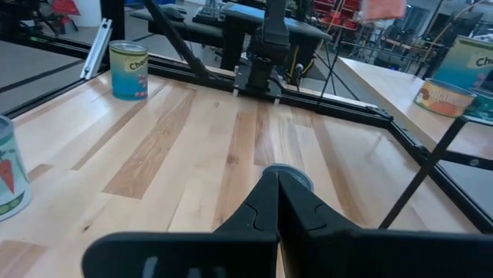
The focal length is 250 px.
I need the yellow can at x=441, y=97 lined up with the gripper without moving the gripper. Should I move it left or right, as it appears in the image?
Left
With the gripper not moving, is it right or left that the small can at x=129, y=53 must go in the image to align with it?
Right
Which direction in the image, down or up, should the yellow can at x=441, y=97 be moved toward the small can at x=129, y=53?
Up
